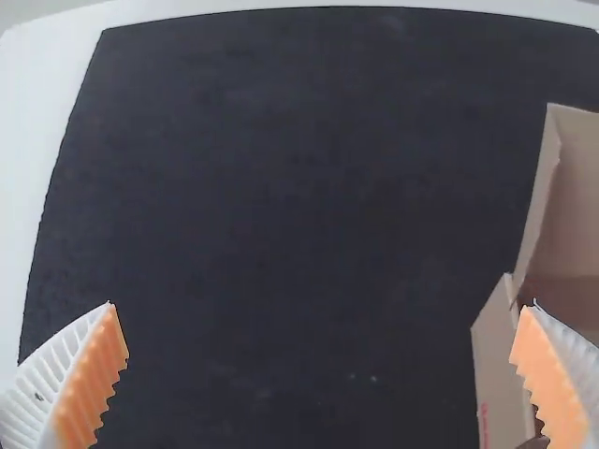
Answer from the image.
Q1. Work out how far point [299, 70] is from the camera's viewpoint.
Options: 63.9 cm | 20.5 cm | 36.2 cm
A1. 63.9 cm

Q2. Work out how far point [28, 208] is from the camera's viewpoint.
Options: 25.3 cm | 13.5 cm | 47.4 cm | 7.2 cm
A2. 47.4 cm

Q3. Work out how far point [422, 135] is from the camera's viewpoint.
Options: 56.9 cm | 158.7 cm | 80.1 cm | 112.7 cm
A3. 56.9 cm

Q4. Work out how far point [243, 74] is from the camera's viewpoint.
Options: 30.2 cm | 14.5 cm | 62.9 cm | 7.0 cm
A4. 62.9 cm

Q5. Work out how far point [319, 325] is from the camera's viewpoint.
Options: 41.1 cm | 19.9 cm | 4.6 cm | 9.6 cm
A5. 41.1 cm

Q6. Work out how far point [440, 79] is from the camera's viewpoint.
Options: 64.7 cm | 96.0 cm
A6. 64.7 cm

